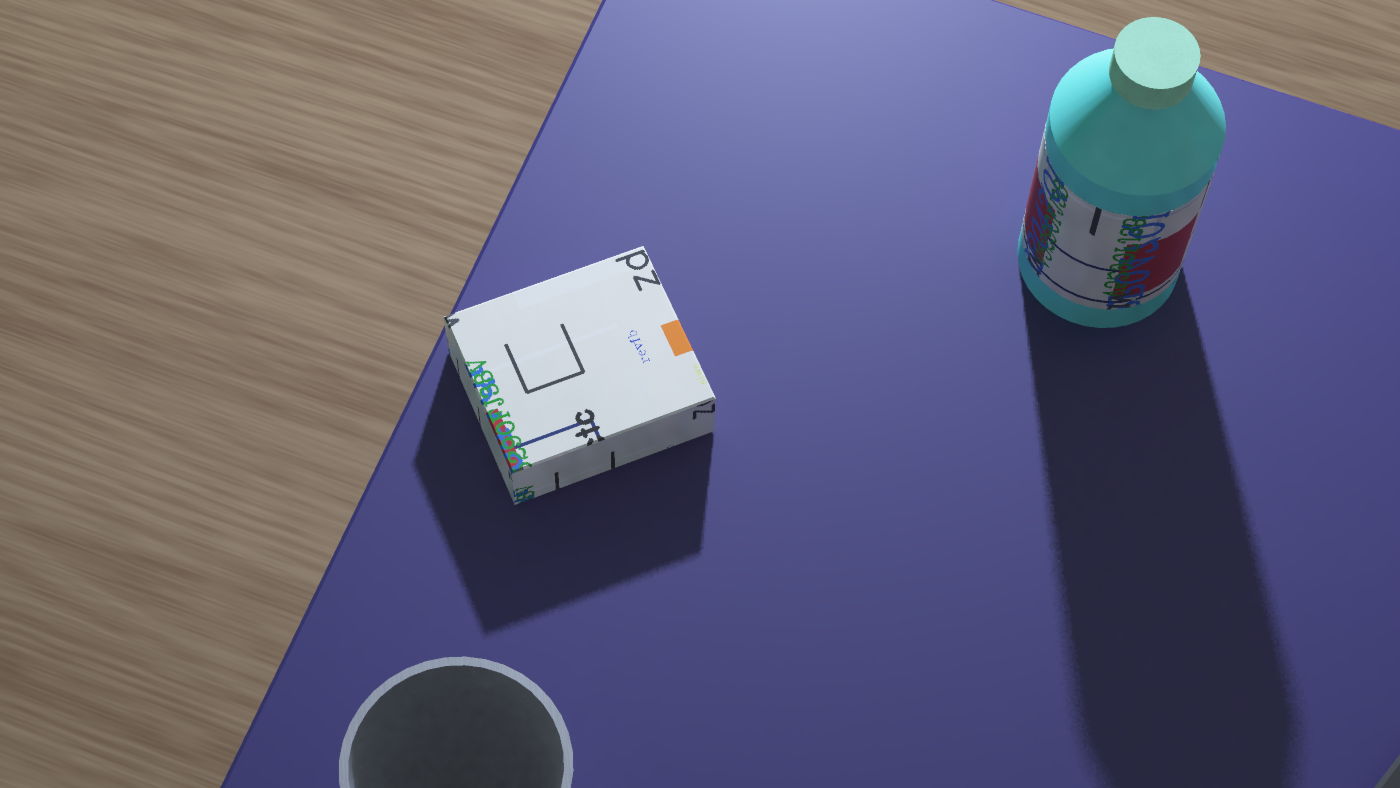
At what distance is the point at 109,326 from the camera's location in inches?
69.85

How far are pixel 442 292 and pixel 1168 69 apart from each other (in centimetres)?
88.5

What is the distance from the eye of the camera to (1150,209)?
100.5 centimetres

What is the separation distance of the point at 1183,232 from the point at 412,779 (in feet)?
1.137

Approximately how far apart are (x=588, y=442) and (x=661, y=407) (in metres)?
0.030

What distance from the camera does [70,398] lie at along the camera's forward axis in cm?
175.0

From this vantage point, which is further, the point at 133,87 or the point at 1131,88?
the point at 133,87

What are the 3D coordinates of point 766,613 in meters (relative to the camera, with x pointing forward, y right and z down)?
(1.026, 0.024, 0.081)

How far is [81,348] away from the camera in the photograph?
5.796 feet

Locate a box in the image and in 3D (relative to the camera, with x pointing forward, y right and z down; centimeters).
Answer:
(580,374), at (103.8, -4.4, -0.7)

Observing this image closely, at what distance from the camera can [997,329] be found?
108.3cm

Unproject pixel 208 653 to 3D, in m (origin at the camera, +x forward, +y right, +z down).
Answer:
(1.674, -0.295, 0.156)

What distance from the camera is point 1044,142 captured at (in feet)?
3.359

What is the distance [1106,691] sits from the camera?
3.329ft

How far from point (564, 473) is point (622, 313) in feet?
0.212

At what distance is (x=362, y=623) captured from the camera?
40.23 inches

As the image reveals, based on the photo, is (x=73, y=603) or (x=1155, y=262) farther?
(x=73, y=603)

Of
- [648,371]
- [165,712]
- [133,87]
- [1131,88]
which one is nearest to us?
[1131,88]
